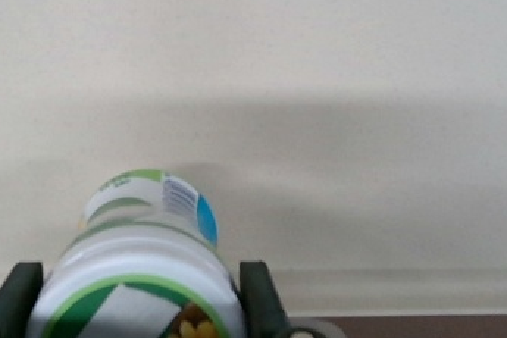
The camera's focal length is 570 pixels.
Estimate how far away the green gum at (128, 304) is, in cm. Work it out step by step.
Real size ≈ 4.7 cm
Endpoints: (36, 304), (238, 304)
Size in the image = 238 - 36 = 202 px
Distance from the camera = focal length · real size / size in the image = 570 · 4.7 / 202 = 13.3 cm
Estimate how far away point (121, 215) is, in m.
0.160
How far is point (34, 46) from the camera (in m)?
0.259
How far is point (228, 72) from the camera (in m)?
0.261
